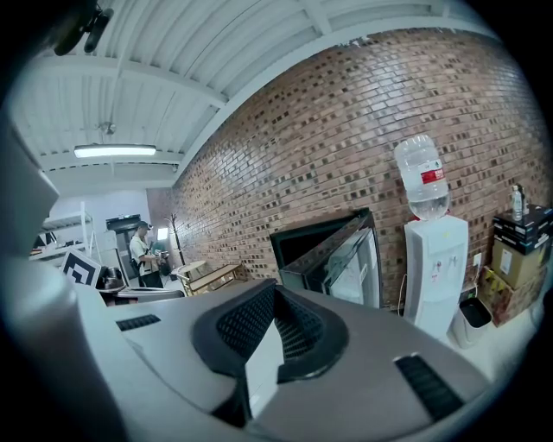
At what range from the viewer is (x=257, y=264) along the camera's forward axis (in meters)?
1.448

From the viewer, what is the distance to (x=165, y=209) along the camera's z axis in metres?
3.351

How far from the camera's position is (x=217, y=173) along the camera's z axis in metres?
1.614

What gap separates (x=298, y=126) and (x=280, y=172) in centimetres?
42.4

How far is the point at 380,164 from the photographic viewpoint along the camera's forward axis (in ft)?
2.292

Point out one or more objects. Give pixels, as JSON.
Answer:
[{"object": "person", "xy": [143, 254]}, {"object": "door", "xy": [356, 262]}]

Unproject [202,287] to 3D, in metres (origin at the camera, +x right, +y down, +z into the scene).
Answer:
(-0.683, 0.710, 1.098)

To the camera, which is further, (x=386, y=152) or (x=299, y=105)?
(x=299, y=105)

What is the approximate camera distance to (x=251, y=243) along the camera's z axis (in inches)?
57.15

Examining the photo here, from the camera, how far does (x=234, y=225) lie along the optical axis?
5.124 ft

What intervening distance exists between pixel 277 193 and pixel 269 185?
123 mm

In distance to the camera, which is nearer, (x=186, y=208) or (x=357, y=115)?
(x=357, y=115)

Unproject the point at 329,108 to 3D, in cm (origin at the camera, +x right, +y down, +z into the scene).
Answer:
(44.5, -82.8, 80.0)

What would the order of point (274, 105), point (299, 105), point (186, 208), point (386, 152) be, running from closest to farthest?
point (386, 152) < point (299, 105) < point (274, 105) < point (186, 208)

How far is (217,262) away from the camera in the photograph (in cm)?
195.9

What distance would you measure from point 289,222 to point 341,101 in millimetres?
1088

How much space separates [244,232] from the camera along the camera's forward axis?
148.4 cm
